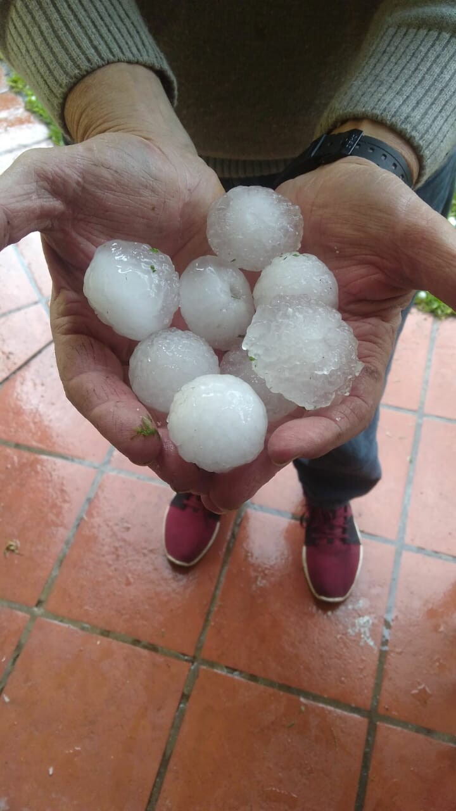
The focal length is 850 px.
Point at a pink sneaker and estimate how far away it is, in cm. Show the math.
Position in the image: (331, 552)
Endpoints: (329, 509), (334, 602)
Apparent span = √((334 - 329)² + (602 - 509)²) = 93 px
True span ≈ 16.0 cm
Distance = focal length · true span / apparent span = 850 · 16.0 / 93 = 146.2 cm
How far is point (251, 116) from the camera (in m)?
1.21
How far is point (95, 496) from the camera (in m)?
1.57
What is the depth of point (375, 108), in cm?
107.6
